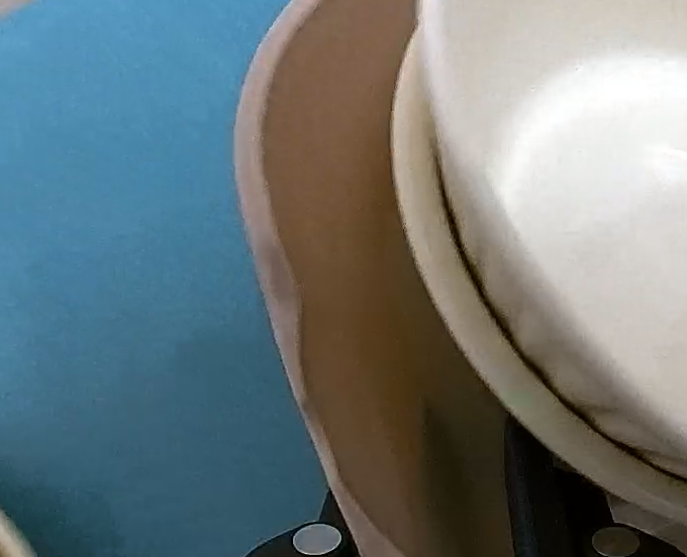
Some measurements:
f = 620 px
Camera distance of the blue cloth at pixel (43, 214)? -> 0.233m
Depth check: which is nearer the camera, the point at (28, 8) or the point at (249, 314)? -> The point at (249, 314)
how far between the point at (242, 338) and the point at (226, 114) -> 0.095m
